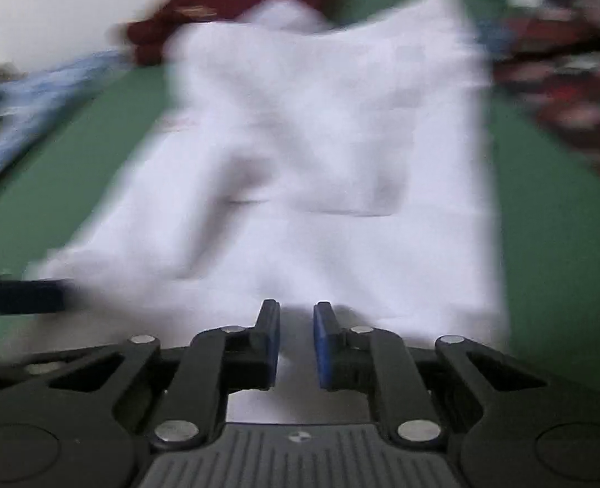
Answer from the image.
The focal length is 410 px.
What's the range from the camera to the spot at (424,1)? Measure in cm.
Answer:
It's 29.0 centimeters away.
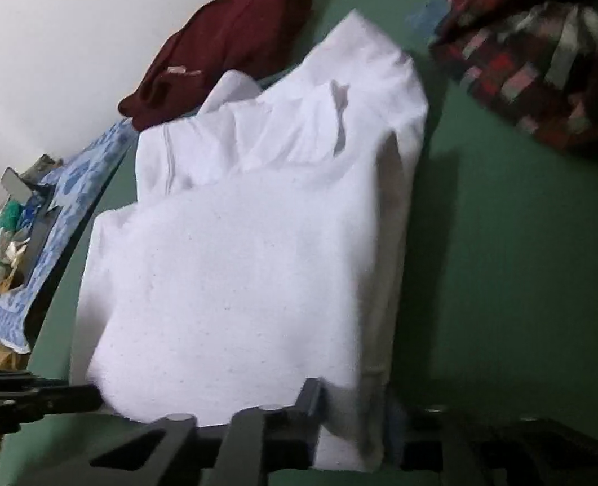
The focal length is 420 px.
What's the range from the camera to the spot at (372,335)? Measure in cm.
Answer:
It's 15.1 centimeters away.
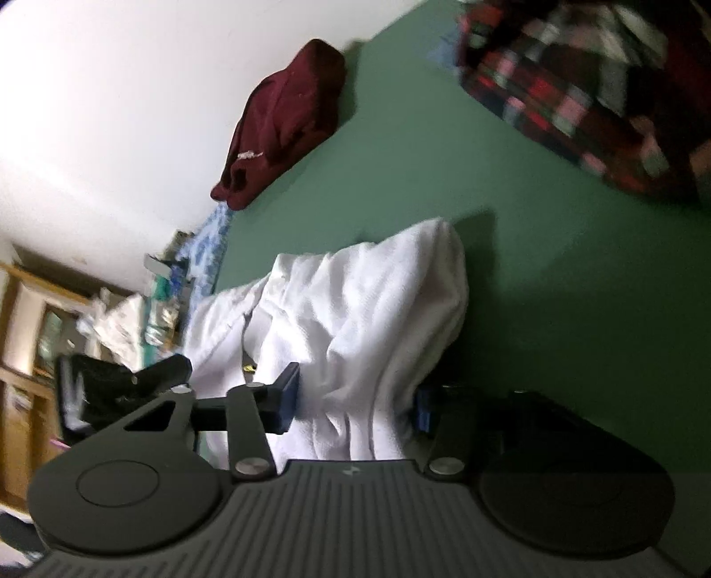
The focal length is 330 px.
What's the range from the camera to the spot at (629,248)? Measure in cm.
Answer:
It's 10.8 centimeters away.
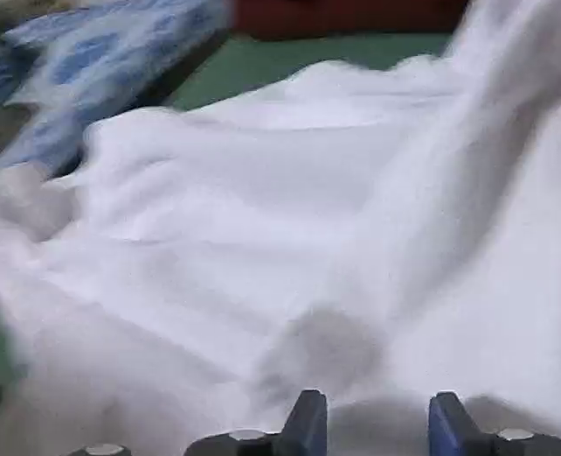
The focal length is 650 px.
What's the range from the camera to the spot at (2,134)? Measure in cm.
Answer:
It's 56.1 centimeters away.
